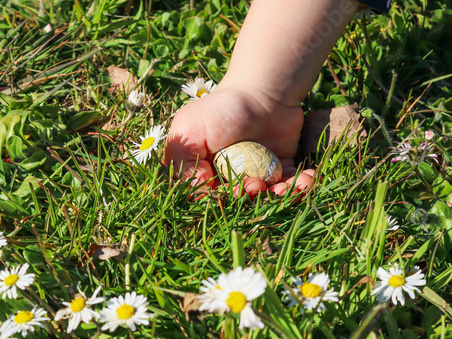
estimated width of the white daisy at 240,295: 2.0 cm.
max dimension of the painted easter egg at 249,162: 3.1 cm.
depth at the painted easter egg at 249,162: 36.7 cm.
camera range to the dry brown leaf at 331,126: 39.3 cm.
